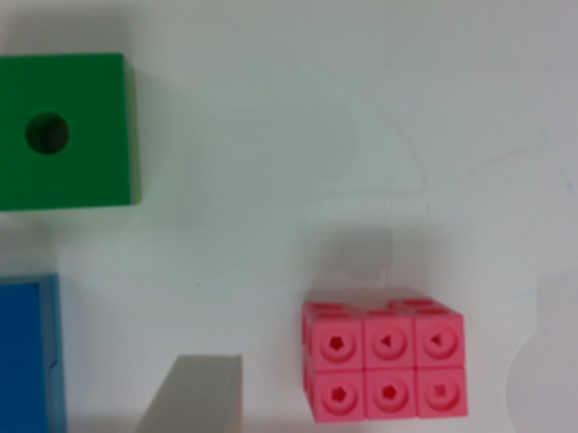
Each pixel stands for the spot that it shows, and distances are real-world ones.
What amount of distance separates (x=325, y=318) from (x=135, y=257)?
88 millimetres

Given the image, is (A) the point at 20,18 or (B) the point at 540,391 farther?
(B) the point at 540,391

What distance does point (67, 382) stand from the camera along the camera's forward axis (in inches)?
11.10

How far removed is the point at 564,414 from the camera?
0.986ft

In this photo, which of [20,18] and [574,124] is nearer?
[20,18]

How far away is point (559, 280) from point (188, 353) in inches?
6.63

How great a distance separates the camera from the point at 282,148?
0.287 meters

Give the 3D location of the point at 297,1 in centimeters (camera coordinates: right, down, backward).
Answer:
(0.4, -9.4, -28.5)

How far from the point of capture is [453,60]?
0.292 metres

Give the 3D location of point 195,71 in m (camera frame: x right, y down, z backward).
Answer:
(-0.041, -0.063, -0.283)

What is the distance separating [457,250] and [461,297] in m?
0.021

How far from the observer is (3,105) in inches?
9.80

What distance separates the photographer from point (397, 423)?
0.968 feet

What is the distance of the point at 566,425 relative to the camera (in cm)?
30.1

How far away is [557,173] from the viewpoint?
0.297 m

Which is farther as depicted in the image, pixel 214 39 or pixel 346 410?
pixel 214 39

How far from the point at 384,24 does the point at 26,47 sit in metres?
0.155

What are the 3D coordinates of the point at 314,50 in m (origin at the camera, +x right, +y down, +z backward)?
(0.011, -0.073, -0.287)

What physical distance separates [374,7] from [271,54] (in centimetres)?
5.0

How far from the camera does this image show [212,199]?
28.5cm

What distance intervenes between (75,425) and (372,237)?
0.152m
